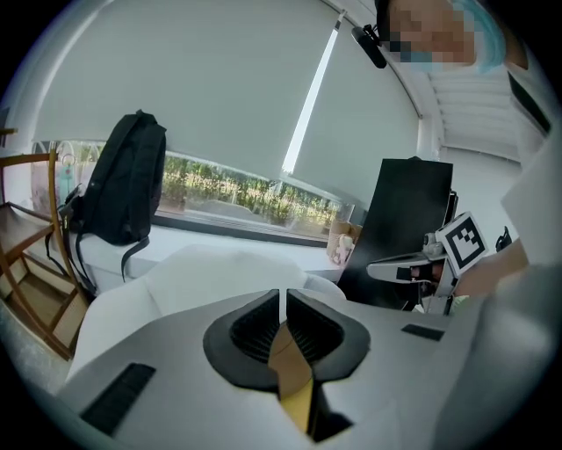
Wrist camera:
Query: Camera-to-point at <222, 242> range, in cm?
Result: 62.2 centimetres
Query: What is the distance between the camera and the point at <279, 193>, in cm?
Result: 89.6 centimetres
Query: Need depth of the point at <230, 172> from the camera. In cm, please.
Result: 71.3 centimetres
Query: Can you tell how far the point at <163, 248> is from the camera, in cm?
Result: 40.7 centimetres
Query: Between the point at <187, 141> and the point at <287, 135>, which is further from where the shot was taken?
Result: The point at <287, 135>
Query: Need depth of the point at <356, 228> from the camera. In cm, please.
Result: 82.2 centimetres
